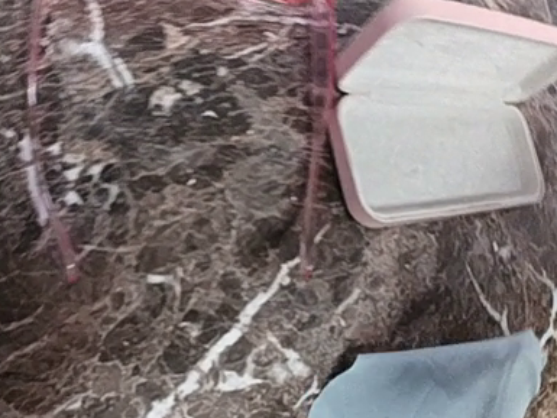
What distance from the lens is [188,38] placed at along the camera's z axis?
0.773 feet

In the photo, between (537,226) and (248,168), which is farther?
(537,226)

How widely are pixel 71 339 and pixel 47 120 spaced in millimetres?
93

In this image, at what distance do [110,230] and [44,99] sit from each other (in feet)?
0.217

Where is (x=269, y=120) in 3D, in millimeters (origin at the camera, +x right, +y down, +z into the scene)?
(-4, -44, 243)

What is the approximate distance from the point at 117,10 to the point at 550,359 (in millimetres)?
341

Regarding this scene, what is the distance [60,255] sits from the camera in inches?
7.30

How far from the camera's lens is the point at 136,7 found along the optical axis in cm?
22.7

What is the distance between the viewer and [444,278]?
0.880 ft

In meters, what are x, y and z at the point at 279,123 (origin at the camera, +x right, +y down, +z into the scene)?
(0.001, -0.042, 0.245)

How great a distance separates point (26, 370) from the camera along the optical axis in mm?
169

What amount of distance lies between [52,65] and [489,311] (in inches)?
10.75

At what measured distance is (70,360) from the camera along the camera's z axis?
6.98 inches

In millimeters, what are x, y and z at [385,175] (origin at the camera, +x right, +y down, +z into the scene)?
(57, -17, 262)

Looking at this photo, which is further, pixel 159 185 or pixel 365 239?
pixel 365 239

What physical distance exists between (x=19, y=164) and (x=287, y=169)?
124 mm

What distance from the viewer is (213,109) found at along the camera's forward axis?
0.231m

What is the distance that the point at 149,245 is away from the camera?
0.203 m

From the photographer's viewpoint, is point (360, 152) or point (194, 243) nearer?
point (194, 243)

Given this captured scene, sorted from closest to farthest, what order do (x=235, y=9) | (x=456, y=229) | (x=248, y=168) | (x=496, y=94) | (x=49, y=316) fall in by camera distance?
(x=49, y=316) → (x=248, y=168) → (x=235, y=9) → (x=456, y=229) → (x=496, y=94)

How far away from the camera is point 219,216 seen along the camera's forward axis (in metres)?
0.219

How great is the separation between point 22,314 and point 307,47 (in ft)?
0.652

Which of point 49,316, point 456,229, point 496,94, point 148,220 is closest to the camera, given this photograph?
point 49,316
